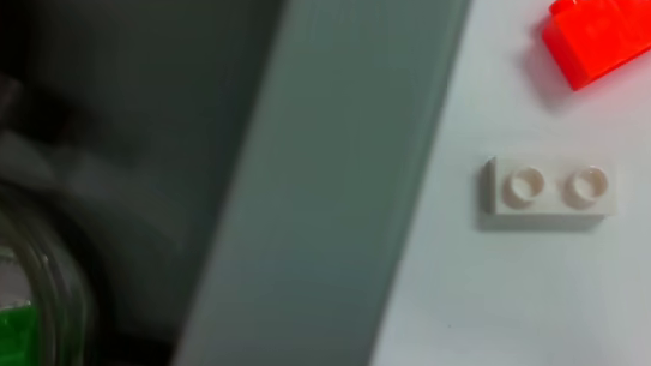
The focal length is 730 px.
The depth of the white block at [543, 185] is 19 centimeters.
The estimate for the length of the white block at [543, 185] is 3 centimeters.
